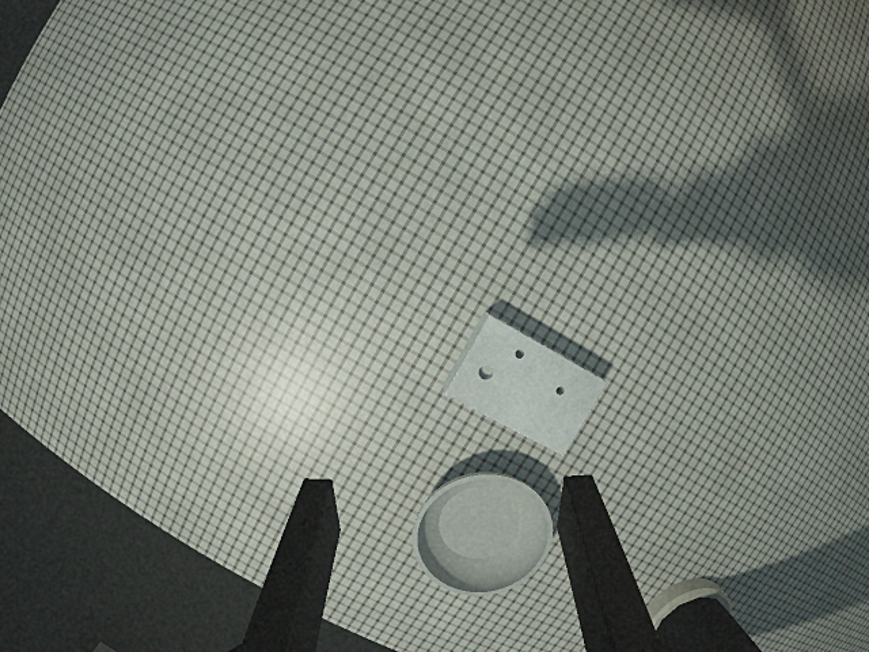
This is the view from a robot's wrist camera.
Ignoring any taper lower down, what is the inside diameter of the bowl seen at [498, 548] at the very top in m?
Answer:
0.09 m
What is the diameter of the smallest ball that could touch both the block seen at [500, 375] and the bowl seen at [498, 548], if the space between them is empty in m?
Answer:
0.03 m
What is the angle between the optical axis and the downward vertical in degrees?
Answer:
7°
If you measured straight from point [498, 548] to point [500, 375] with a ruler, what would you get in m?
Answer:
0.14 m
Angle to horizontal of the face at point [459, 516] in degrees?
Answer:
0°
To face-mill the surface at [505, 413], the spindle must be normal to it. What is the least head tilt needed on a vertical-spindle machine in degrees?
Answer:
0°
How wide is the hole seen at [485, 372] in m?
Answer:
0.01 m
